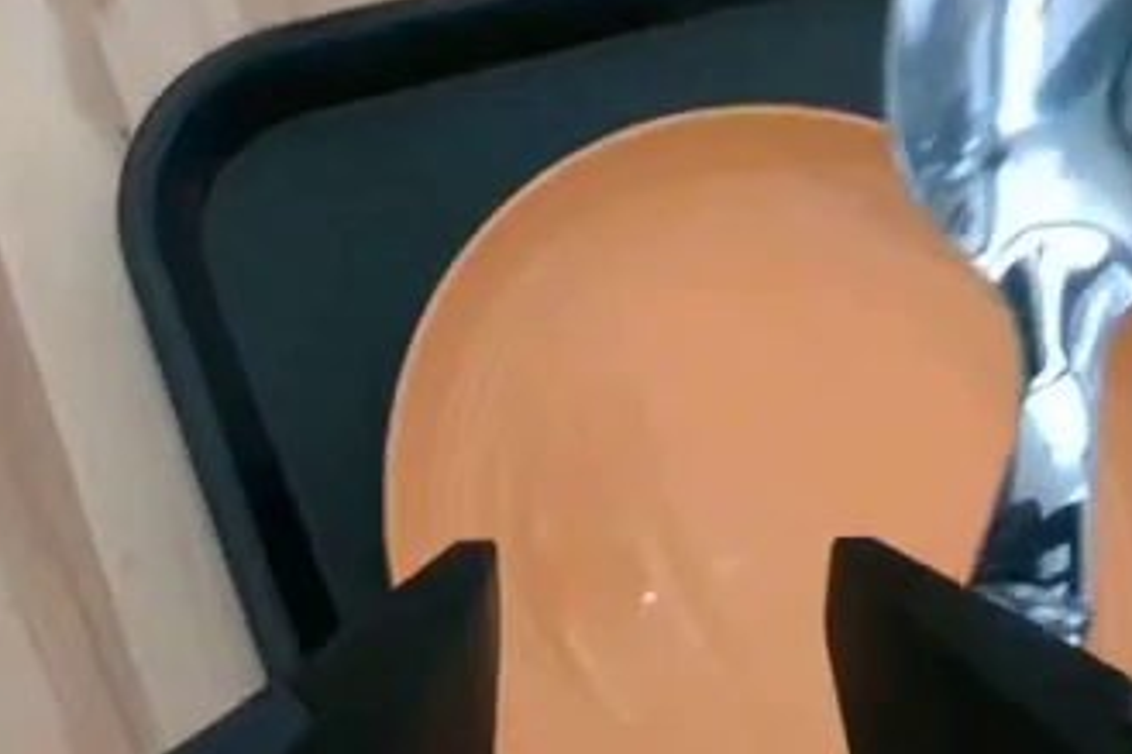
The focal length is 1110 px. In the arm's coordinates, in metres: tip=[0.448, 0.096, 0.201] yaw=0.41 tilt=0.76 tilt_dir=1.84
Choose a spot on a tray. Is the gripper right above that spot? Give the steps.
Tray: pixel (335, 146)
Spot straight below the gripper: (500, 747)
Gap right in the image ≈ -0.057 m
Gap up in the image ≈ 0.181 m
Image right, in the arm's axes = (cos(yaw), sin(yaw)) = (cos(0.41), sin(0.41)) = (0.917, 0.399)
Image up, in the arm's axes = (-sin(yaw), cos(yaw)) = (-0.399, 0.917)
Move = gap right × image right + gap up × image up = -0.057 × (0.917, 0.399) + 0.181 × (-0.399, 0.917) = (-0.124, 0.143) m
Target = tip + move = (0.448, 0.096) + (-0.124, 0.143) = (0.324, 0.239) m
Distance to move = √((-0.124)² + 0.143²) = 0.189 m
Lined up (within 0.02 m)? 0.189 ≥ 0.02, so no
